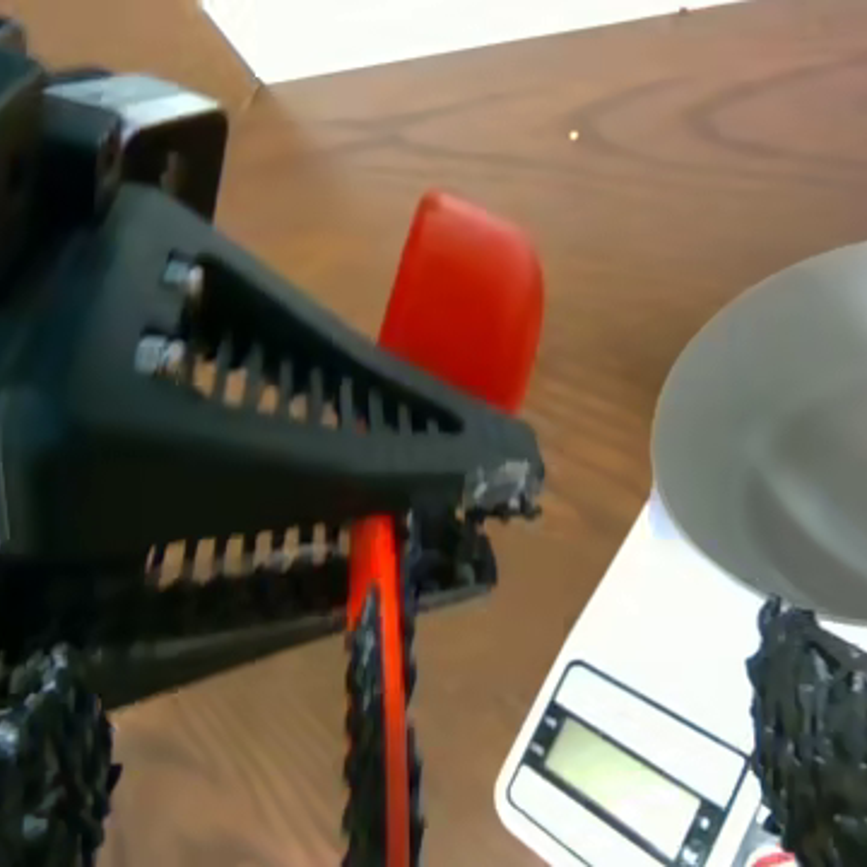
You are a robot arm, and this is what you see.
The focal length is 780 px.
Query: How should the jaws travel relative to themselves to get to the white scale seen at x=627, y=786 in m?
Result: To land the fingertips on the white scale seen at x=627, y=786, translate the gripper 0.070 m to the right, 0.133 m down and 0.105 m forward.
